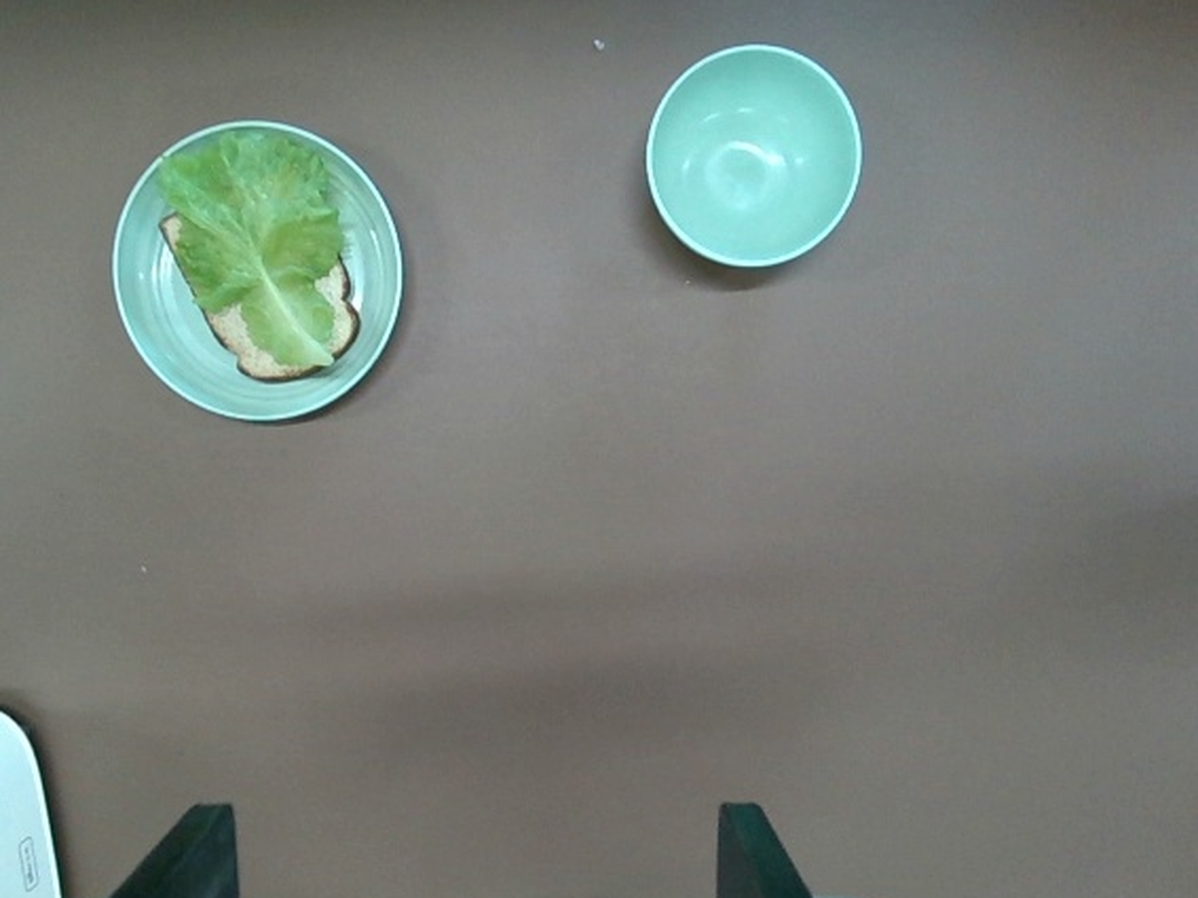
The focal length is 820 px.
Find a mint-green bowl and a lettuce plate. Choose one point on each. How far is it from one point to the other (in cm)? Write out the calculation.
Mint-green bowl: at (751, 157), depth ≈ 55.0 cm
Lettuce plate: at (258, 269), depth ≈ 54.3 cm
Difference in the image plane ≈ 33.9 cm
Depth difference = 55.0 - 54.3 = 0.7 cm
Distance = √(difference in the image plane² + depth difference²) = √(33.9² + 0.7²) = 33.9 cm
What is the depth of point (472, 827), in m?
0.62
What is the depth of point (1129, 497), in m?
0.58
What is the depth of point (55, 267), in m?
0.58
